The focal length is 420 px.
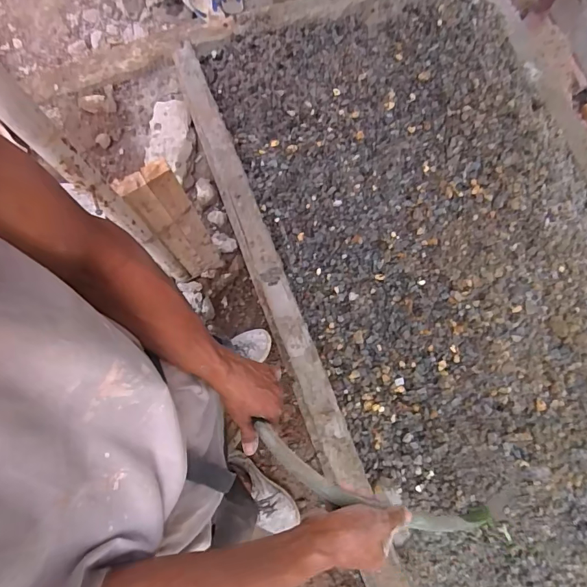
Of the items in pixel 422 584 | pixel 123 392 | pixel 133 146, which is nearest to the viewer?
pixel 123 392

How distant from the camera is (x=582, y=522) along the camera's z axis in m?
1.048

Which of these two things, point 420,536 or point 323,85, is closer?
point 420,536

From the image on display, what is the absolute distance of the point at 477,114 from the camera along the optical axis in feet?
4.241

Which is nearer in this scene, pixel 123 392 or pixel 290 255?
pixel 123 392

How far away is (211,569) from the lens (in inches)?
13.63

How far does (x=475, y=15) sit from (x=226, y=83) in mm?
833

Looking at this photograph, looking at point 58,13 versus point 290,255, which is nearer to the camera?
point 290,255

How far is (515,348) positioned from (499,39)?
99.5 centimetres

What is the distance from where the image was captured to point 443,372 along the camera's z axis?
1132mm

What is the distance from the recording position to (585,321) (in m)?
1.169

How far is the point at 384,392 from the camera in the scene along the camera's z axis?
1.120 metres

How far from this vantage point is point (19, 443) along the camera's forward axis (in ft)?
0.762

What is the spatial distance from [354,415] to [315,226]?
1.824 ft

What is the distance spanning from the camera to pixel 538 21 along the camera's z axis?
150.7 centimetres

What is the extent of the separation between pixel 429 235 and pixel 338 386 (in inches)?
20.50

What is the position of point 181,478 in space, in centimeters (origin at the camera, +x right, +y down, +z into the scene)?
(-9.9, 16.4, 37.2)

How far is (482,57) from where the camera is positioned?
1330 mm

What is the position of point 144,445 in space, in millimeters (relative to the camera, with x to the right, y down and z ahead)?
(-121, 123, 340)

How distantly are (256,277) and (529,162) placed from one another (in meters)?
0.875

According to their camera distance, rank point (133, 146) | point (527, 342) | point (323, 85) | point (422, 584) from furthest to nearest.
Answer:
1. point (133, 146)
2. point (323, 85)
3. point (527, 342)
4. point (422, 584)

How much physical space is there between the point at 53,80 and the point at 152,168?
1.068m

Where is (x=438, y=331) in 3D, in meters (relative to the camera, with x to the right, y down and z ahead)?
(0.403, 0.106, 1.171)
